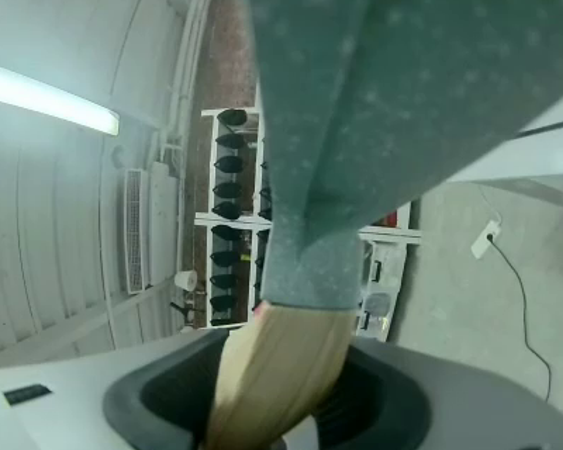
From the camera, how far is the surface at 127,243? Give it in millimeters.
1690 mm
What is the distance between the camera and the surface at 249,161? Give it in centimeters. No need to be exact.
215 cm
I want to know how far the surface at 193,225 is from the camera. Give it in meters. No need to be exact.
2.40 m
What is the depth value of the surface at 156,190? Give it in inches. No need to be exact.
76 in
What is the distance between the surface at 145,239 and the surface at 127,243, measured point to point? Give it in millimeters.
189 mm
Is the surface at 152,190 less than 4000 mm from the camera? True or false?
True
